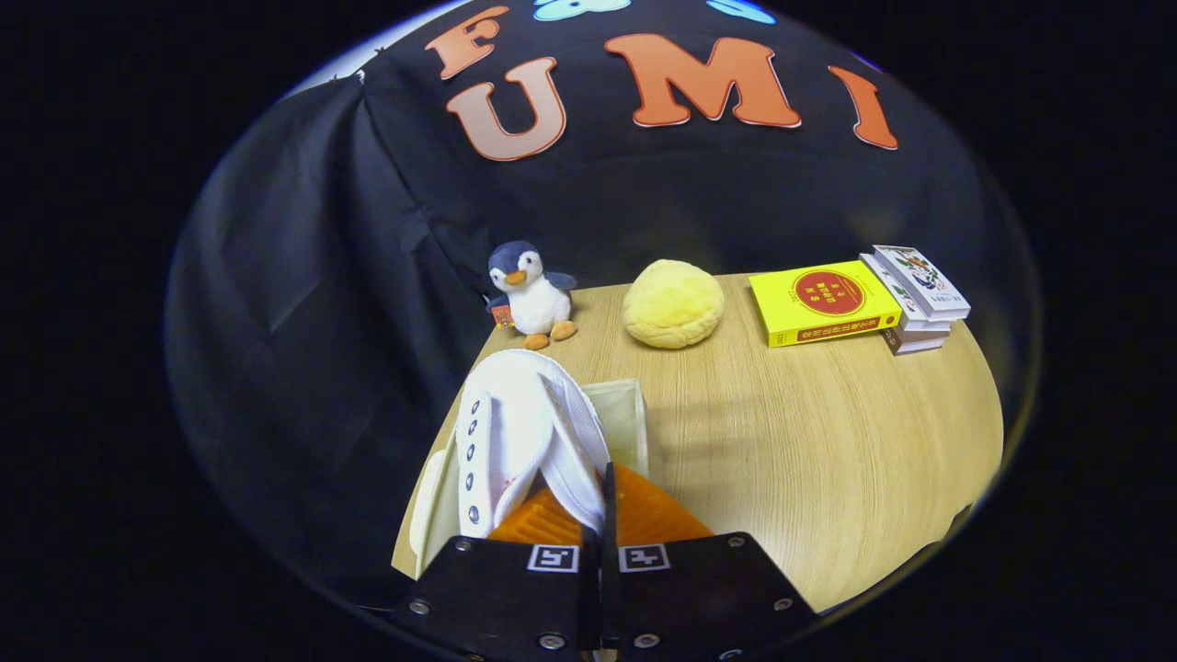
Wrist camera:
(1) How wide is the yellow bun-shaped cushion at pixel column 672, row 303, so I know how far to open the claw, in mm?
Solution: 153 mm.
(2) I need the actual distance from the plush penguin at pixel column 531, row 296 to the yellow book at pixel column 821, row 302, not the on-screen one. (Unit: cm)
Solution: 51.2 cm.
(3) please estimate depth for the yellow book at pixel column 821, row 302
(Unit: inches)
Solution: 15.9 in.
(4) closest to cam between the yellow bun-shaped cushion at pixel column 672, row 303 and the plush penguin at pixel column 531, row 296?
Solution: The yellow bun-shaped cushion.
